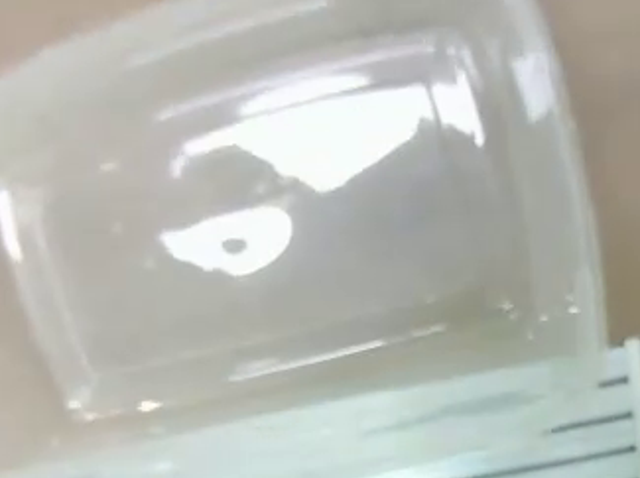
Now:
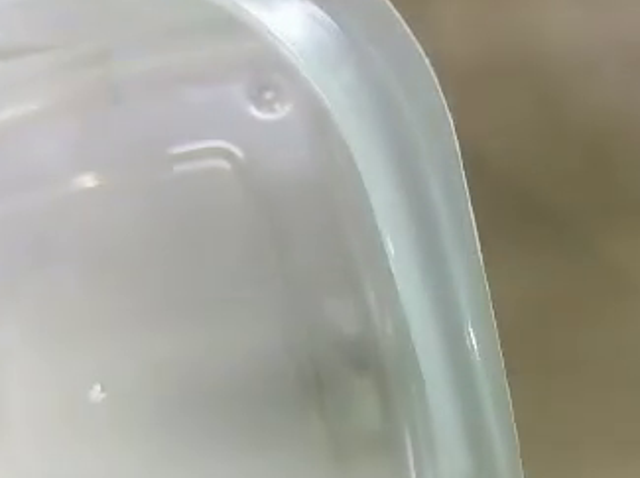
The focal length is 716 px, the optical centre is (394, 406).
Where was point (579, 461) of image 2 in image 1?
[596, 245]
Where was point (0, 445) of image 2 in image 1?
[267, 254]
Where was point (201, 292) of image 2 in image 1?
[405, 152]
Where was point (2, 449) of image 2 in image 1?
[268, 257]
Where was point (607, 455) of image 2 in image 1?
[610, 241]
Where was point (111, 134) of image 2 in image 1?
[367, 75]
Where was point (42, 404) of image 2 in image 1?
[303, 222]
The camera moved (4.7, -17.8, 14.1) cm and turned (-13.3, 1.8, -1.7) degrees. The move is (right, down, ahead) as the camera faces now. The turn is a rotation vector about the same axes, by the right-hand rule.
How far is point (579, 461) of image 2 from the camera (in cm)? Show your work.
Same point in image 1: (596, 245)
Lens distortion: too large to triangulate
Depth ≈ 19.4 cm
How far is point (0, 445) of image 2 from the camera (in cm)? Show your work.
Same point in image 1: (267, 254)
Lens distortion: too large to triangulate
Depth ≈ 19.9 cm
